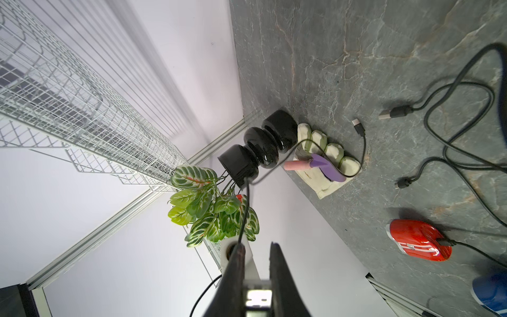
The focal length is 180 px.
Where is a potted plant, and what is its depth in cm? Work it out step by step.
Pixel: (208, 207)
Edges: (172, 204), (244, 210)
Apparent size = √((244 - 172)² + (210 - 204)²) = 72 px
Real size ≈ 13.0 cm
Depth = focal length · real size / apparent size = 180 · 13.0 / 72 = 32.5 cm
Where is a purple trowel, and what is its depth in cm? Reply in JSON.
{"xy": [319, 162], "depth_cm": 39.0}
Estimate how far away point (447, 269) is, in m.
0.28
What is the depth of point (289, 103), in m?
0.38
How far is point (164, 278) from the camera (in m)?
0.65
